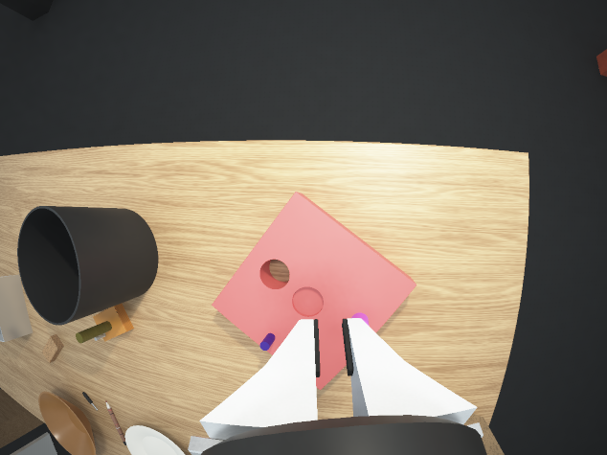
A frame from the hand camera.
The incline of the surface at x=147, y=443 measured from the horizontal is 1 degree.
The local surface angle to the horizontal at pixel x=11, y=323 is 90 degrees.
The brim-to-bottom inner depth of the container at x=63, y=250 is 14 cm.
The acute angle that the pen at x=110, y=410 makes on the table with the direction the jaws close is 77 degrees.
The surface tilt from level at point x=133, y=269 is 89 degrees.
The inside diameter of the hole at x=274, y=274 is 3 cm.
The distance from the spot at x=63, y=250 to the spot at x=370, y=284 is 42 cm.
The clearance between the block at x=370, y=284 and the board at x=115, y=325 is 17 cm.
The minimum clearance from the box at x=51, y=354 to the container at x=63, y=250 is 21 cm.
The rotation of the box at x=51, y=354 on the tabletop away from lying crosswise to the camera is 45 degrees.
